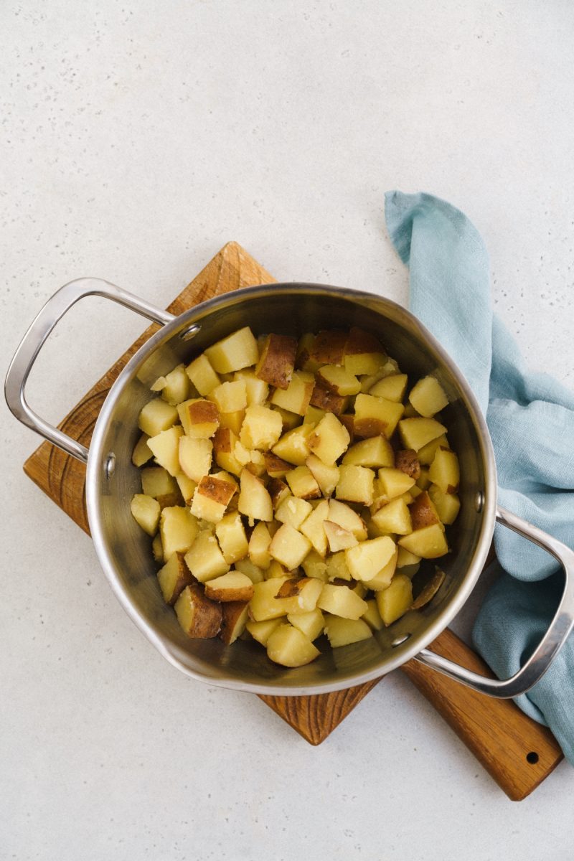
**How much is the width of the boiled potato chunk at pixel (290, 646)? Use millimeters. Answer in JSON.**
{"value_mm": 22}

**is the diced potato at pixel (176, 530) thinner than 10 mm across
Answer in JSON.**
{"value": false}

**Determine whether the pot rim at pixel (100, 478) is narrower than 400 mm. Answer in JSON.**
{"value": true}

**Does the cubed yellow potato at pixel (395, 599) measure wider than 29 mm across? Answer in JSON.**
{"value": false}

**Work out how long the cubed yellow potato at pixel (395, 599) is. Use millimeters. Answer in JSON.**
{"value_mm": 29}

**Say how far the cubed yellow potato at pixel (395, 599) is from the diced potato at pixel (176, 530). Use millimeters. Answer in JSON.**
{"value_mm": 124}

